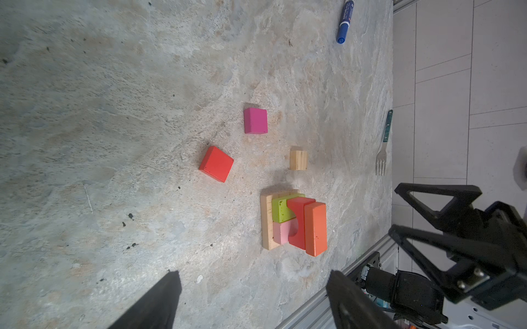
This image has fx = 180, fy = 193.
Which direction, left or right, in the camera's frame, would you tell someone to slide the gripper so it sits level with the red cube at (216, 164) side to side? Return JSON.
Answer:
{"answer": "left"}
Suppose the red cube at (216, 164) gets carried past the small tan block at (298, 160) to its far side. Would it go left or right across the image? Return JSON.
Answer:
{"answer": "right"}
